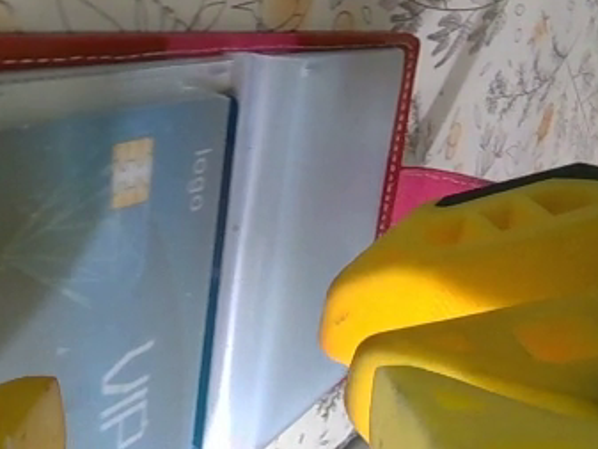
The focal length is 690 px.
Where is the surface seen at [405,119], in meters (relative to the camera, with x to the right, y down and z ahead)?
(0.029, -0.030, 0.198)

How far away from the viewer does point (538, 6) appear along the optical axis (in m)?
0.297

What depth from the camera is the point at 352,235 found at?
18.8 cm

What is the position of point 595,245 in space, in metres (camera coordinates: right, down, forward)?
(0.055, 0.004, 0.138)

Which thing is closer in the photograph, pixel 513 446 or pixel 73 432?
pixel 513 446

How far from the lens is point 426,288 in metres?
0.134

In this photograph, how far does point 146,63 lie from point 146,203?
0.023m

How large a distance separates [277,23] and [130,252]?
0.201 ft

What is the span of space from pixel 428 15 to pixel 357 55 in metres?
0.057

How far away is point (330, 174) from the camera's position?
0.167 m

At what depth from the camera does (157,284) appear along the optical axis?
0.400ft

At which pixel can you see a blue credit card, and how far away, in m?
(102,258), 0.108 m

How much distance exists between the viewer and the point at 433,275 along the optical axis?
0.133 meters

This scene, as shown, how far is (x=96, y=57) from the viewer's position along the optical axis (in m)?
0.098

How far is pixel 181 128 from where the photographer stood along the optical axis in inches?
4.50

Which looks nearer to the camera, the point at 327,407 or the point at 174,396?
the point at 174,396

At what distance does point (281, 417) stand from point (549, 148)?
263 mm

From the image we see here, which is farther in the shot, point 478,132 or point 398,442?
point 478,132
